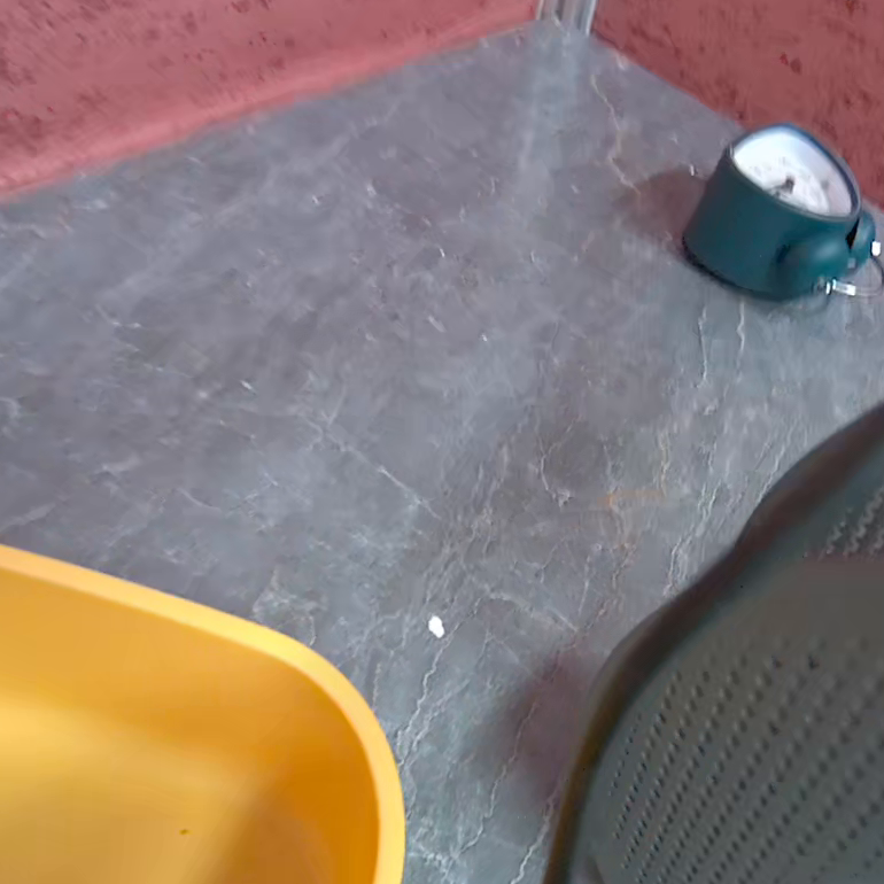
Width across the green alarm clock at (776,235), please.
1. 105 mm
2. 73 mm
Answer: 1
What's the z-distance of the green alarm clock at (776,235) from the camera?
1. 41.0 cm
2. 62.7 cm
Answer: 1
